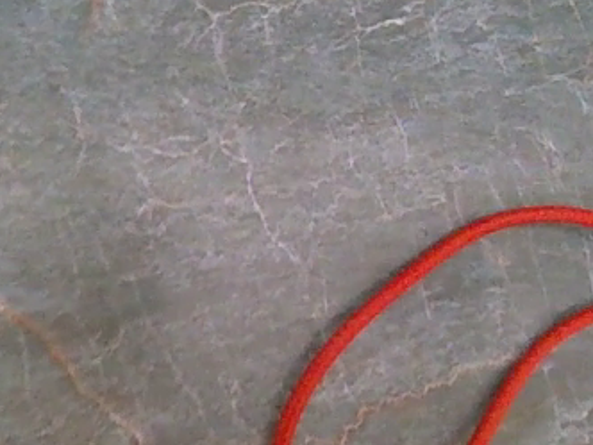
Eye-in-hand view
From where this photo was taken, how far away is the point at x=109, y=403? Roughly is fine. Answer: Estimated at 11 centimetres.
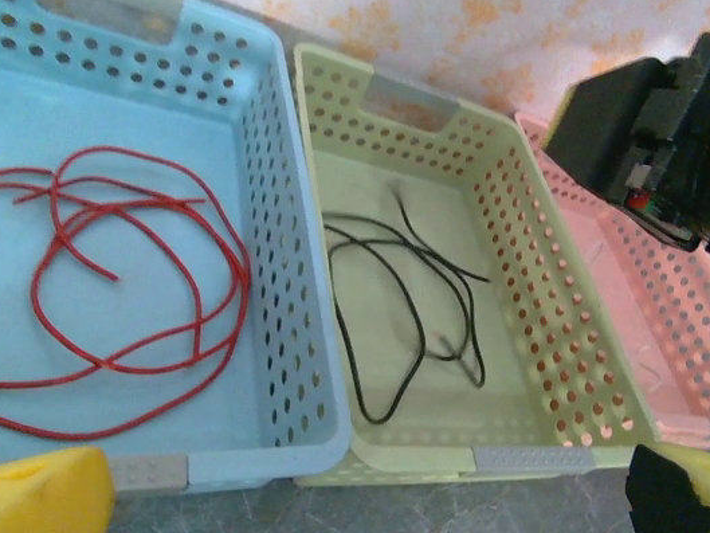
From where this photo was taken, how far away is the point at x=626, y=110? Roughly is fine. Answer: Estimated at 21 centimetres.
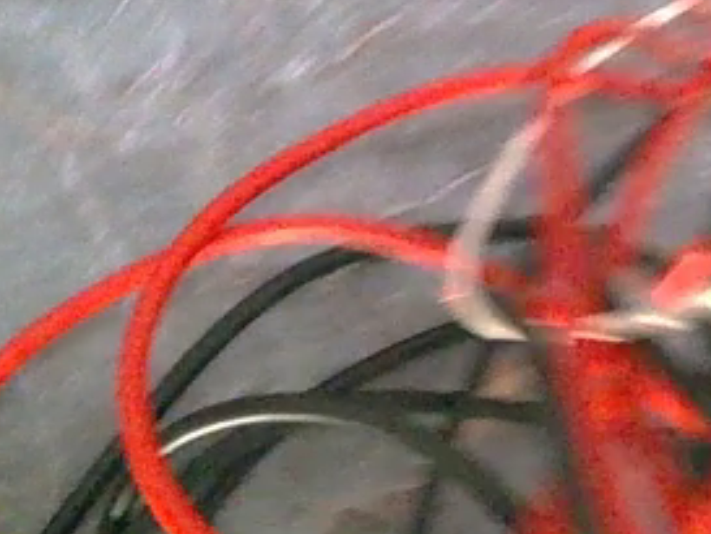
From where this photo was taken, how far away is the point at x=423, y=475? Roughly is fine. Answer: Estimated at 15 centimetres.
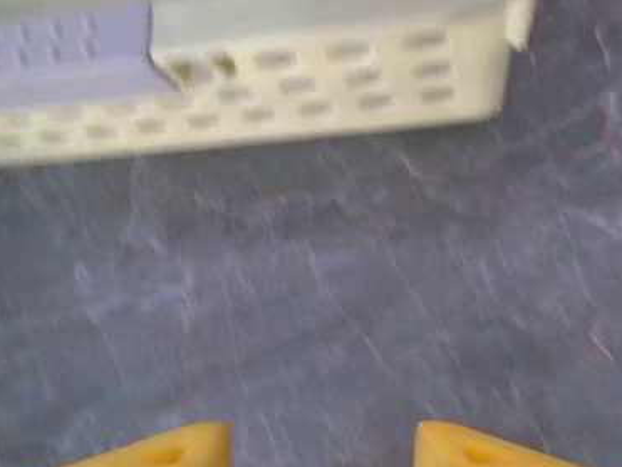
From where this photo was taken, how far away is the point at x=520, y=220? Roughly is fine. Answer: Estimated at 17 centimetres.
